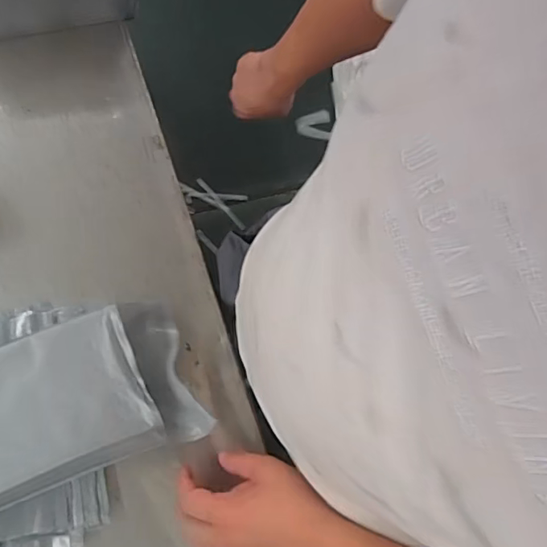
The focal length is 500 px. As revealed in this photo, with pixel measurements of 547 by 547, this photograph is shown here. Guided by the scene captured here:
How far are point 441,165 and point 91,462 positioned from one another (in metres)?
0.430

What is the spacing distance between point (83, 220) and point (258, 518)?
1.348 ft

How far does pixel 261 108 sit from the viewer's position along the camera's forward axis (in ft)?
2.348

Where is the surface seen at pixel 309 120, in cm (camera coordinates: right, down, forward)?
(5.8, -28.8, 92.9)

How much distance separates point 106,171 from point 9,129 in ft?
0.532

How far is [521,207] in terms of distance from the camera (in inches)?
8.82

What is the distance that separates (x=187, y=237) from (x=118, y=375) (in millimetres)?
238

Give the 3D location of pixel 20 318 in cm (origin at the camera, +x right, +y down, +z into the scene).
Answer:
(-30.7, 5.5, 56.5)

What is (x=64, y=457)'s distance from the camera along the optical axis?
0.467m

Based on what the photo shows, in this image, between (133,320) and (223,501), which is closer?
(223,501)

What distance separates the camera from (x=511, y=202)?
0.227 metres

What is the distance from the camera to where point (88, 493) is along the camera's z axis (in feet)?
1.790

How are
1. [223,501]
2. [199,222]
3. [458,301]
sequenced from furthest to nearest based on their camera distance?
[199,222]
[223,501]
[458,301]

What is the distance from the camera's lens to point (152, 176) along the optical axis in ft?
2.247

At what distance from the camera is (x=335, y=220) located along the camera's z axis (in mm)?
322

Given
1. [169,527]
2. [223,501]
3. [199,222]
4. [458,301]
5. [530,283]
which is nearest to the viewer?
[530,283]

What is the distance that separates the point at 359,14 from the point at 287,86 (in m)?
0.155

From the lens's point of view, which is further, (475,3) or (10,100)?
(10,100)

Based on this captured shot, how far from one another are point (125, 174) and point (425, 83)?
20.07 inches

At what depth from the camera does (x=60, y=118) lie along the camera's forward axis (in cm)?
68.2

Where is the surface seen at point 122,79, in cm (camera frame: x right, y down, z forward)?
(-24.1, -31.1, 73.4)

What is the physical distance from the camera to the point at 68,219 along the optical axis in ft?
2.119

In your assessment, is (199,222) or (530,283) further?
(199,222)
